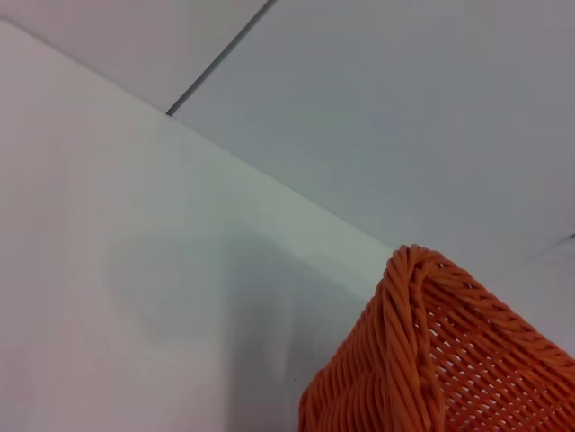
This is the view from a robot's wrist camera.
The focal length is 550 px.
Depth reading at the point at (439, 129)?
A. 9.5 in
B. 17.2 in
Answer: B
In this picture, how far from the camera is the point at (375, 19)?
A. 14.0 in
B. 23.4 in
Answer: A
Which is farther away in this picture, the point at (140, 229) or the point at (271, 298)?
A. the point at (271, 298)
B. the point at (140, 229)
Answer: A
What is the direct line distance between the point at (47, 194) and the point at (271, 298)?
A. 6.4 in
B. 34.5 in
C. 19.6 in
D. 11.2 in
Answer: A
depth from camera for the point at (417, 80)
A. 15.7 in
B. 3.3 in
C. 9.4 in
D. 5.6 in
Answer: A
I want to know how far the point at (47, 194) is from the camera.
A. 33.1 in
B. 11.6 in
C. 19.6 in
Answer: B
